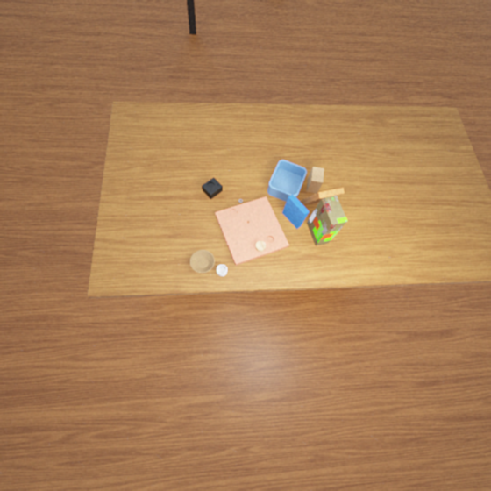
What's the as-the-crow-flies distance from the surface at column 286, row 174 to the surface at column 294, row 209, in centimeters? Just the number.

23

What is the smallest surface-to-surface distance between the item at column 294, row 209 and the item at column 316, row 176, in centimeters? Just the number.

13

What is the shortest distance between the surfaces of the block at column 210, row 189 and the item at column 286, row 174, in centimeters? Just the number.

18

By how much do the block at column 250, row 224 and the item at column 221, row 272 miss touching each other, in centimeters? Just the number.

4

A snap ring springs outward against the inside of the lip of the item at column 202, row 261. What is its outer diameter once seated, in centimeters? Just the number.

8

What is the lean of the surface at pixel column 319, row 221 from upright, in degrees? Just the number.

0

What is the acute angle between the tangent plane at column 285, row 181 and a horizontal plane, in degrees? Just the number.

0

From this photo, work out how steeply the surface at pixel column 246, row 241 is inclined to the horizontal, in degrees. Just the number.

0

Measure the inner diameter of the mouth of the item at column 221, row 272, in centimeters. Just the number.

3

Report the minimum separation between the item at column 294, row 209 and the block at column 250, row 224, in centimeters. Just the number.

4

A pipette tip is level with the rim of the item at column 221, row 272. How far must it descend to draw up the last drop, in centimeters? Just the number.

2

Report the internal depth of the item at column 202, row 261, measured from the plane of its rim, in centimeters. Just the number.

2

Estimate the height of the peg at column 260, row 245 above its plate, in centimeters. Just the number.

2

